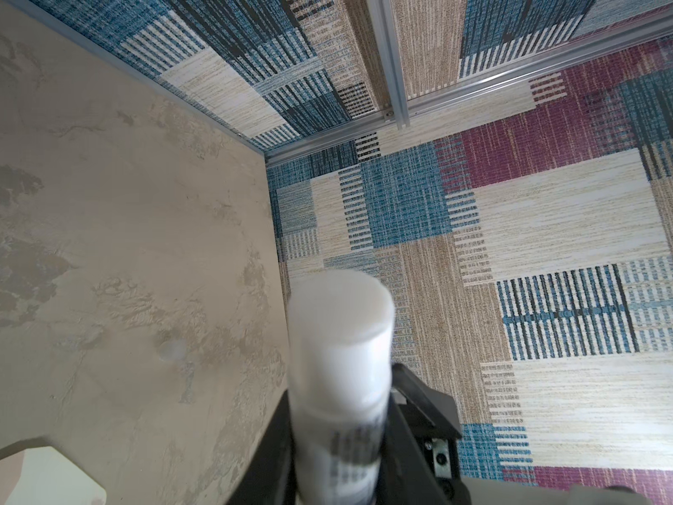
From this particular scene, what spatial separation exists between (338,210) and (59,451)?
0.620 m

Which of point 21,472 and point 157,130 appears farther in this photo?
point 157,130

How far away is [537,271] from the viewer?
0.597 metres

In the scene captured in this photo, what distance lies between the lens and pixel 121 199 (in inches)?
14.97

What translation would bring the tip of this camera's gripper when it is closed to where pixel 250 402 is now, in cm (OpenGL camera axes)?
(-16.5, -22.0, -45.7)

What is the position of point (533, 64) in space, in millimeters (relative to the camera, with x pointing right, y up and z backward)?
(422, 377, -592)

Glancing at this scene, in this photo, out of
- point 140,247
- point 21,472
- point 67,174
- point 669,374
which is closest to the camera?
point 21,472

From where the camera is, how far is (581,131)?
1.899 feet

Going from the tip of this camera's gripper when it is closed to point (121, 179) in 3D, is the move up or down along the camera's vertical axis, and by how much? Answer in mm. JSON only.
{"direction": "up", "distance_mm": 141}

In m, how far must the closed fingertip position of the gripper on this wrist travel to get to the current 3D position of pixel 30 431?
0.348

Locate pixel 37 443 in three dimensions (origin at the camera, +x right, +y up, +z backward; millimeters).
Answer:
(-280, -167, -271)

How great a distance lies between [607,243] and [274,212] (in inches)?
30.33

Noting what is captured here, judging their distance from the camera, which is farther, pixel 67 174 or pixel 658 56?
pixel 658 56

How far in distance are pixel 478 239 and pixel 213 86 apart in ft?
2.044

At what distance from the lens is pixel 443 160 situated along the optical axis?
66.9 centimetres

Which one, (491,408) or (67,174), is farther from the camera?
(491,408)

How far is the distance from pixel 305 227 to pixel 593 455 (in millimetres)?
770

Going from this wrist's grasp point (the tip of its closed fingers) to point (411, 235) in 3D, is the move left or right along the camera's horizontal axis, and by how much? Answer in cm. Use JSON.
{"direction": "right", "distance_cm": 18.3}

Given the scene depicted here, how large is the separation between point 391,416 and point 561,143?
73.4 centimetres

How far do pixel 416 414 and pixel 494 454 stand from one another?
25.53 inches

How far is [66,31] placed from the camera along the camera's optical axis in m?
0.357

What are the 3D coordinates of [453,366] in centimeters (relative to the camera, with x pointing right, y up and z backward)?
(26.6, -24.2, -65.2)

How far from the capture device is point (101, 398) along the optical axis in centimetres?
32.4

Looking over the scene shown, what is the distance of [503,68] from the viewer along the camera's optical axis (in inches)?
23.70

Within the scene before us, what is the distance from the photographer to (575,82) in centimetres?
58.6

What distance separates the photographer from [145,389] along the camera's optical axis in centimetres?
37.1

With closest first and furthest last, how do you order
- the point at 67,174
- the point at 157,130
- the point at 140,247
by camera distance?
the point at 67,174, the point at 140,247, the point at 157,130
